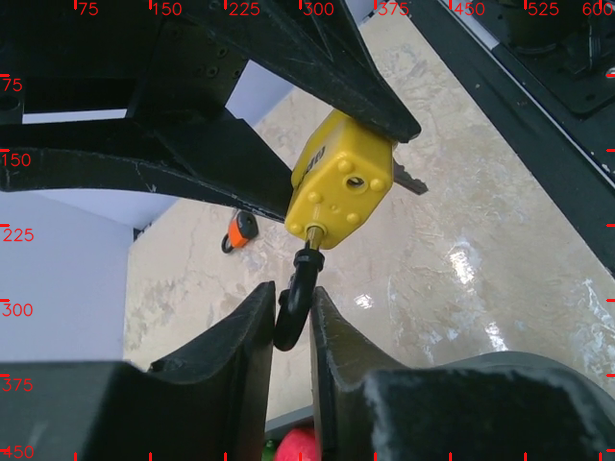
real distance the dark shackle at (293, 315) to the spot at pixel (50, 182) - 9.3 cm
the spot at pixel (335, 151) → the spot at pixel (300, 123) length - 46.2 cm
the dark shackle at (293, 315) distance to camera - 12.2 cm
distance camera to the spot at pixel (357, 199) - 12.9 cm
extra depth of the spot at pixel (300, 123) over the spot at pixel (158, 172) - 42.5 cm
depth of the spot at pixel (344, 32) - 13.1 cm
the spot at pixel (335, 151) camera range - 12.1 cm
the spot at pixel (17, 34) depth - 9.9 cm
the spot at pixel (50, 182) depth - 12.5 cm
